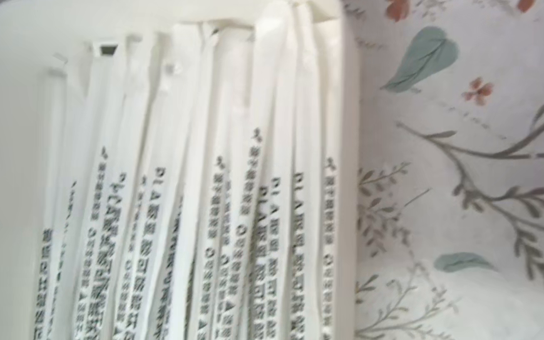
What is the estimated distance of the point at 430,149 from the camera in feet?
0.539

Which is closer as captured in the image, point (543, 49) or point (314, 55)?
point (543, 49)

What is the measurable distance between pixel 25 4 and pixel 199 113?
3.75 inches

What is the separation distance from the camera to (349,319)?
0.173m

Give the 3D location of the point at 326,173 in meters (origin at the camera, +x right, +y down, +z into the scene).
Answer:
(0.025, 0.001, 0.180)

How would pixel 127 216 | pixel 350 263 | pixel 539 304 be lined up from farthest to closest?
pixel 127 216 → pixel 350 263 → pixel 539 304

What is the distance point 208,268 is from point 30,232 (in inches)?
4.28

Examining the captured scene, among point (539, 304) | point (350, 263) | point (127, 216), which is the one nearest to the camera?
point (539, 304)

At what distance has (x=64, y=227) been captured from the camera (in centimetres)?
24.6

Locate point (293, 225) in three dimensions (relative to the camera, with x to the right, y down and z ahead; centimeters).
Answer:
(1.1, 2.2, 18.1)

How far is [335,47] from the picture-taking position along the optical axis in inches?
7.12

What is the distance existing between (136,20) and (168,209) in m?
0.086

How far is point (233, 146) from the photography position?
0.199 metres

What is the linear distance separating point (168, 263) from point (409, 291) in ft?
0.377

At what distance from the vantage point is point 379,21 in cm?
17.9

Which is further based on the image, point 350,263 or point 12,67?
point 12,67

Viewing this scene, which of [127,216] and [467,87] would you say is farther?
[127,216]

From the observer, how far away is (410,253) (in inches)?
6.55

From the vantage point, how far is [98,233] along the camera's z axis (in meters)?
0.235

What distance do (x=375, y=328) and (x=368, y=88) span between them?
95 mm

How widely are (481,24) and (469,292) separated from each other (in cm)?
10.1

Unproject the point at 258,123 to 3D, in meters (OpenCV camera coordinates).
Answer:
(-0.004, -0.020, 0.193)

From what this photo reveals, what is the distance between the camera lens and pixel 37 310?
252mm
